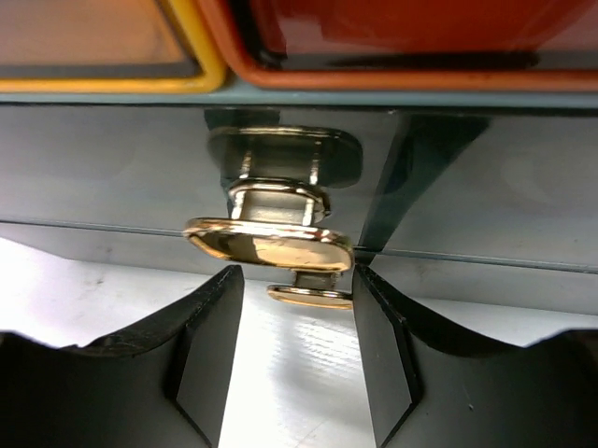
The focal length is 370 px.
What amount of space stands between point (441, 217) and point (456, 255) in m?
0.034

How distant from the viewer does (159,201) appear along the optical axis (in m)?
0.112

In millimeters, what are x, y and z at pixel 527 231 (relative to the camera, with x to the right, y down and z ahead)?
(61, 2, 97)

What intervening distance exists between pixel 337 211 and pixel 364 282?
3.3 cm

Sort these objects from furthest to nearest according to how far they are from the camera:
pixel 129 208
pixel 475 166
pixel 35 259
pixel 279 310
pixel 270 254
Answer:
pixel 35 259 > pixel 279 310 > pixel 129 208 > pixel 270 254 > pixel 475 166

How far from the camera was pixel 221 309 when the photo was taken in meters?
0.112

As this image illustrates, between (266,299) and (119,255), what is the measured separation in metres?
0.084

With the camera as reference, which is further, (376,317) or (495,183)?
(376,317)

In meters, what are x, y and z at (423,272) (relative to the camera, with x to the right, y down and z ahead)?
(0.051, 0.020, 0.146)

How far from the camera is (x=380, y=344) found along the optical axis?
95mm

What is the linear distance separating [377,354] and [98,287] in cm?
18.9

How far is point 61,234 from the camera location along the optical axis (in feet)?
0.573

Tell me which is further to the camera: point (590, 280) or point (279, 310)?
point (279, 310)

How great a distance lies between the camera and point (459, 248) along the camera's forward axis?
0.116 metres

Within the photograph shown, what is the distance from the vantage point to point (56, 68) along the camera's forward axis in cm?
5.9

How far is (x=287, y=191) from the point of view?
0.276 ft

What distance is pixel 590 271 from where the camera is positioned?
0.120 metres

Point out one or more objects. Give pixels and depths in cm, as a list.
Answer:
- polished brass pull handle [269, 245]: 8.7 cm
